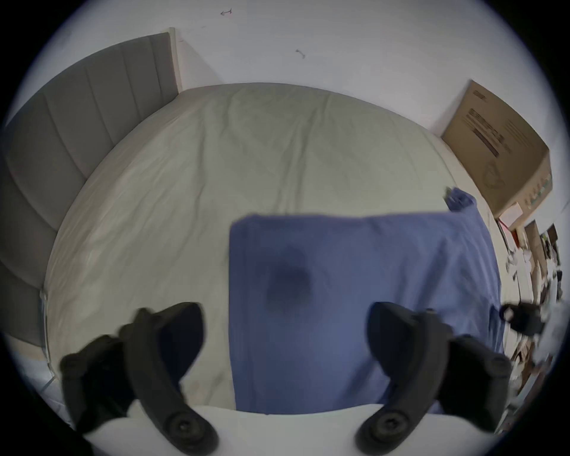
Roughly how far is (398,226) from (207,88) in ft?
2.849

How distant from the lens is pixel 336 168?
0.271m

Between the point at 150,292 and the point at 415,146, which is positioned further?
the point at 415,146

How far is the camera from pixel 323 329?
0.486 ft

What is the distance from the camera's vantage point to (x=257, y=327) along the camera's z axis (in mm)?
144

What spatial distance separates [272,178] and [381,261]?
0.625 ft

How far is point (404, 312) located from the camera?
0.212ft

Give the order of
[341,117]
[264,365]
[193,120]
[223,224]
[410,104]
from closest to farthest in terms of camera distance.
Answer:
[264,365] < [223,224] < [193,120] < [341,117] < [410,104]

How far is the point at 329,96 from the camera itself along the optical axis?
523mm

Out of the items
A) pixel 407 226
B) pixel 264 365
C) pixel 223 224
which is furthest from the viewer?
pixel 407 226

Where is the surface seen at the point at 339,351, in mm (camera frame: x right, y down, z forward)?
(55, 125, 137)

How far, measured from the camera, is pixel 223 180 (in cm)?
23.3

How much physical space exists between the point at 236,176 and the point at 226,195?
0.127 feet

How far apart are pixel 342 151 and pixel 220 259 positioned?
29.4cm

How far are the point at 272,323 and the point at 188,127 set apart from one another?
0.436 meters

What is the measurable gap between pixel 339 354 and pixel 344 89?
93.0 centimetres

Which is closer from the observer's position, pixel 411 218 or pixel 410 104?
pixel 411 218

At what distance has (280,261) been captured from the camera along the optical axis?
0.181 metres

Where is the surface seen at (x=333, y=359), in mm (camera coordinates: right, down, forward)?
(48, 131, 132)

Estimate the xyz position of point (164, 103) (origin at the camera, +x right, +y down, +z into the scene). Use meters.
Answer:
(-0.512, -0.530, 0.460)

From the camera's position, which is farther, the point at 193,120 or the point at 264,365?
the point at 193,120

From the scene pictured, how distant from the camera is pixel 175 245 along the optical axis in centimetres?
17.6

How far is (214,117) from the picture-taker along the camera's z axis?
0.347m
